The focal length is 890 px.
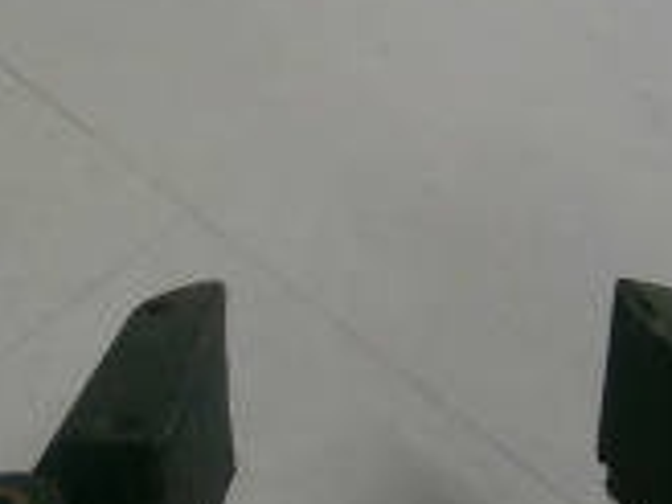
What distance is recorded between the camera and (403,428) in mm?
141

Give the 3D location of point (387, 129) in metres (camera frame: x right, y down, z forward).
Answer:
(0.010, -0.025, 0.183)

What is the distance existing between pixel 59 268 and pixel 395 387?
0.207ft

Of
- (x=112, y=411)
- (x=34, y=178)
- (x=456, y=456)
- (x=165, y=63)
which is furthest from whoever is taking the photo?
(x=165, y=63)

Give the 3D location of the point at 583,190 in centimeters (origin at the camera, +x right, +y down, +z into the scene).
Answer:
(4.8, -1.2, 17.4)

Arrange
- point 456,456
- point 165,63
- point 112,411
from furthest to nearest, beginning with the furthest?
point 165,63
point 456,456
point 112,411

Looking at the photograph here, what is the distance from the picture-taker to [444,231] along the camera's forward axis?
0.166 metres

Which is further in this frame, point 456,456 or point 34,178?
point 34,178

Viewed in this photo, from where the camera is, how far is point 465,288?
0.158 metres

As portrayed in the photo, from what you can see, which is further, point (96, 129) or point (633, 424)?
point (96, 129)

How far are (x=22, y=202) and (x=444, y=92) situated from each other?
88mm

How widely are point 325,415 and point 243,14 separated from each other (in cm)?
10.3

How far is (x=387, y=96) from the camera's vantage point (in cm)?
18.8

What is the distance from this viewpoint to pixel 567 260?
0.535ft

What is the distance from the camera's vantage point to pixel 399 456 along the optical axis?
5.41 inches

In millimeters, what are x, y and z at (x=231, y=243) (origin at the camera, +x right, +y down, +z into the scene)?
(-19, -1, 163)

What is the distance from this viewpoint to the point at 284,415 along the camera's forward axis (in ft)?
0.463

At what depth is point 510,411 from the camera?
0.469 ft

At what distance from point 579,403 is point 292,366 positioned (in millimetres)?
47

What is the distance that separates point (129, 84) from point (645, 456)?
0.136 m

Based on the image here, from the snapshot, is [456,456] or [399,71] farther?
[399,71]

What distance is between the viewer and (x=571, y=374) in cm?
14.8

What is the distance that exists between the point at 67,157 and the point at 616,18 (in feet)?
0.415
